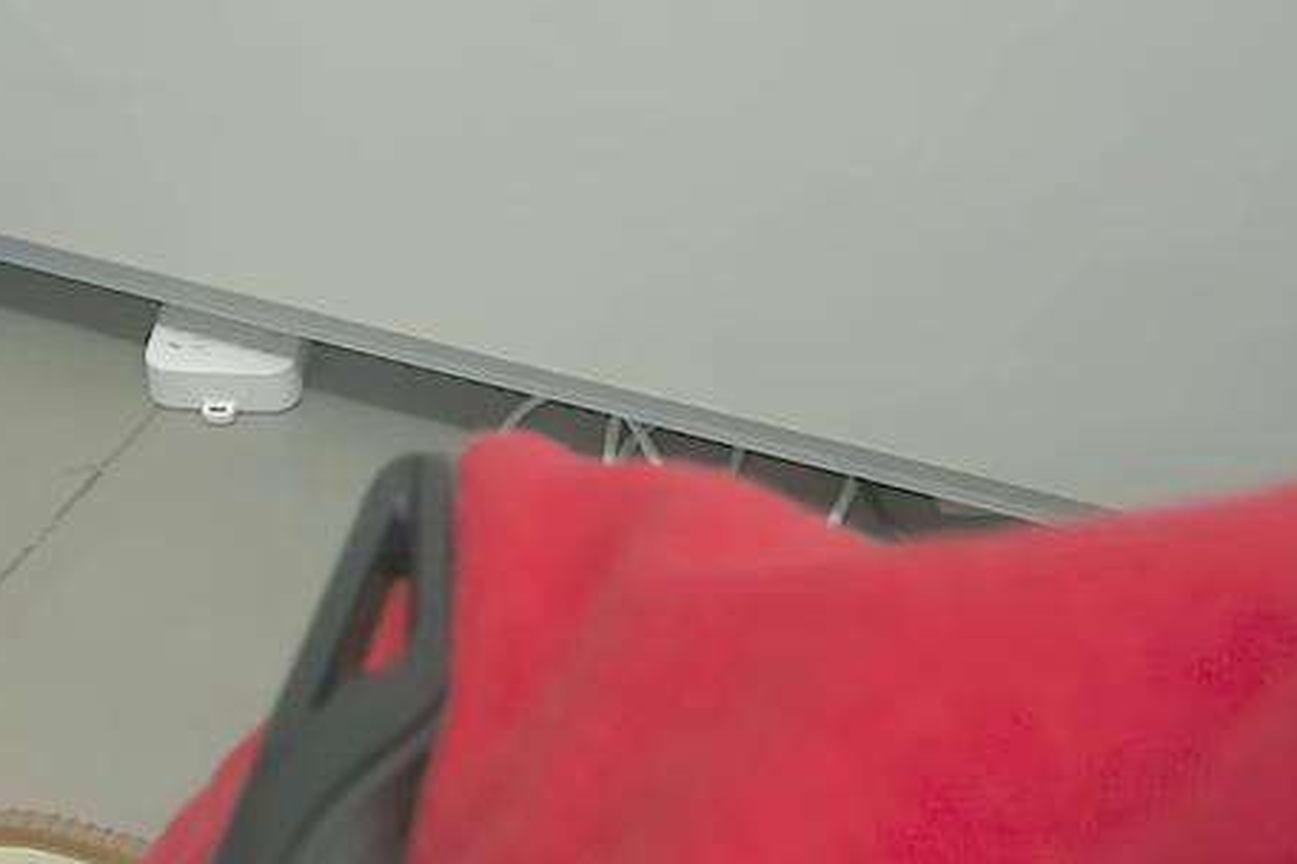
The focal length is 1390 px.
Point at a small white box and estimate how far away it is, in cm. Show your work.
Location: (223, 372)
Endpoints: (147, 354), (299, 392)
Size in pixels = √((299 − 147)² + (392 − 354)²) = 157 px
Real size ≈ 9.4 cm
Distance = focal length × real size ÷ size in pixels = 1390 × 9.4 ÷ 157 = 83.2 cm
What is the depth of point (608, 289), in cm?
69.3
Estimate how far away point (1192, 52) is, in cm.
51.5
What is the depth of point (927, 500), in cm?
75.5
